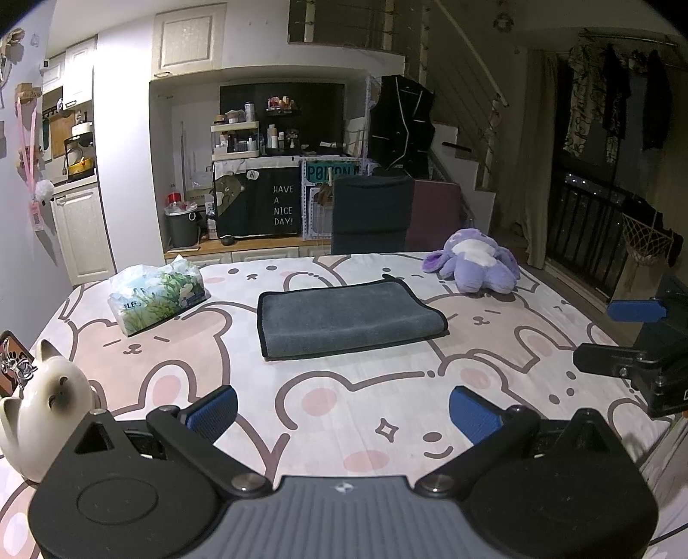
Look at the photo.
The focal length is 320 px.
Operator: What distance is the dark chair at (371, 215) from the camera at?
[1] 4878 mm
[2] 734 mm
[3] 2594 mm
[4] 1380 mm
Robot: [4] 1380 mm
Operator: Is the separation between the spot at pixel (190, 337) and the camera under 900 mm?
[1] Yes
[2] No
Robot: [1] Yes
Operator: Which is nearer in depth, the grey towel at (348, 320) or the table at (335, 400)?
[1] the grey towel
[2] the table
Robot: [2] the table
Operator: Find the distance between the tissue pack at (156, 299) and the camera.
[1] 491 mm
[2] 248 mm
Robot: [1] 491 mm
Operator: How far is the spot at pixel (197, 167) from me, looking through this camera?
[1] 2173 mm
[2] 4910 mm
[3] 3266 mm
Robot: [1] 2173 mm
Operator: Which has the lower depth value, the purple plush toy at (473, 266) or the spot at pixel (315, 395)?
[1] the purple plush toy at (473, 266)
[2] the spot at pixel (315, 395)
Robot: [2] the spot at pixel (315, 395)
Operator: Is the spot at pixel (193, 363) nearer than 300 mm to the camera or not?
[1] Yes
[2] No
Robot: [2] No
